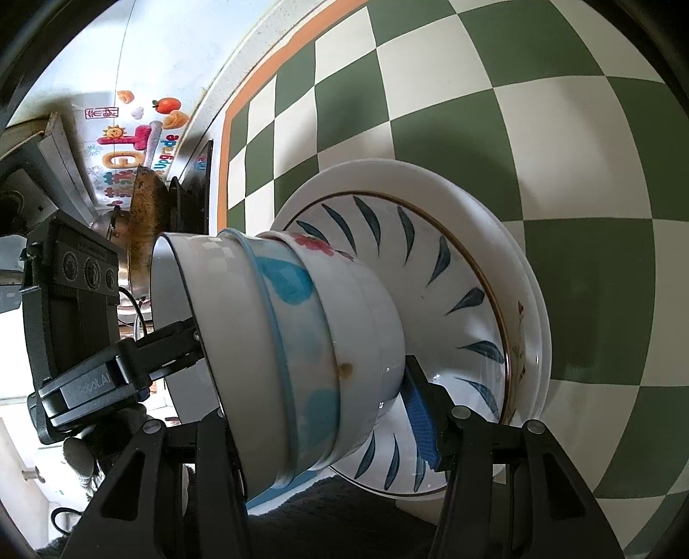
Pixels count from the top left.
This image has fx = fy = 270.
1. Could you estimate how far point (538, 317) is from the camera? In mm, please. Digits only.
69
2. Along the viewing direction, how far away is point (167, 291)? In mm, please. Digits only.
116
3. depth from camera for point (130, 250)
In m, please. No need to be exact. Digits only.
0.33
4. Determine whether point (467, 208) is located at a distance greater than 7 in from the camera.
no
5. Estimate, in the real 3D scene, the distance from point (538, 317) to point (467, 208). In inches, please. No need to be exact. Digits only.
2
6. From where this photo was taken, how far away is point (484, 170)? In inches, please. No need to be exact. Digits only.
4
